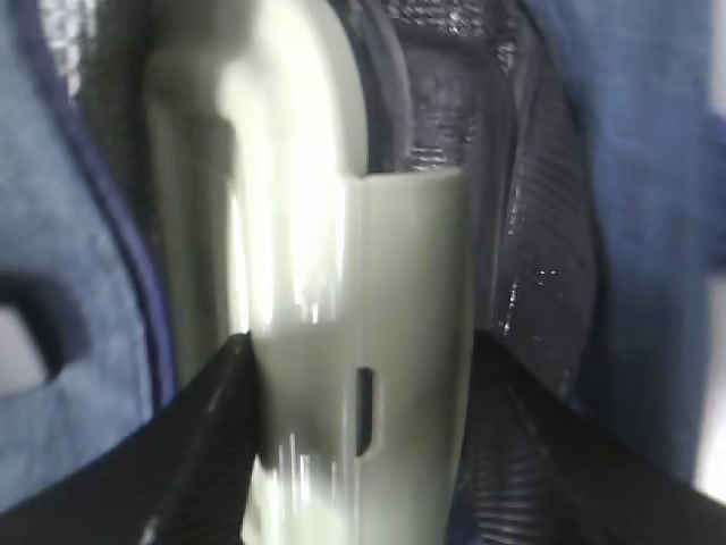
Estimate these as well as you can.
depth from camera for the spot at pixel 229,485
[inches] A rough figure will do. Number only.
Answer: 4
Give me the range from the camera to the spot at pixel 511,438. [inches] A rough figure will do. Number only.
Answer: 3
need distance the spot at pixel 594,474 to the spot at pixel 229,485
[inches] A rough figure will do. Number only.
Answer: 2
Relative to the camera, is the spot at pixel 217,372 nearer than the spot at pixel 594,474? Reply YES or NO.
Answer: NO
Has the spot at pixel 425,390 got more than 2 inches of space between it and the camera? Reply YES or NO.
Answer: YES
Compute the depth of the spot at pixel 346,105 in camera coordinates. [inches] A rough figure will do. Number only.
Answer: 3
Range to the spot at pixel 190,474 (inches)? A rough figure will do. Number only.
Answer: 3
